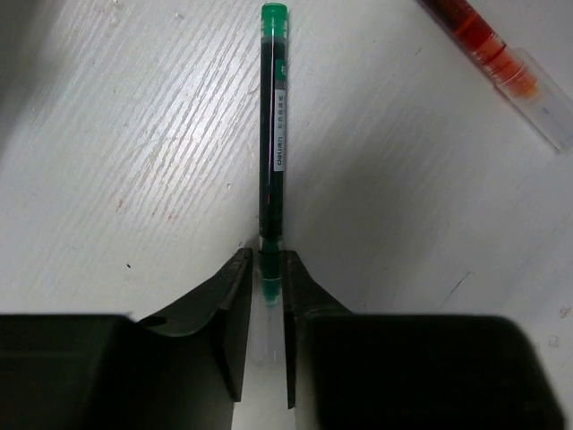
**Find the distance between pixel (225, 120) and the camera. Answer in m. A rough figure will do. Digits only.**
0.14

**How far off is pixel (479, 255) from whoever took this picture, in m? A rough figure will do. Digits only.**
0.15

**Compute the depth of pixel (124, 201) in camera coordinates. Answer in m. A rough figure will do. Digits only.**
0.14

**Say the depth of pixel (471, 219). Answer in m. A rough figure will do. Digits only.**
0.15

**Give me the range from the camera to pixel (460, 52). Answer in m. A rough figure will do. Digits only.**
0.13

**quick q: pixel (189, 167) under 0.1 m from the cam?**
no

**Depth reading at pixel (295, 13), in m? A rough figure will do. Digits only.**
0.13

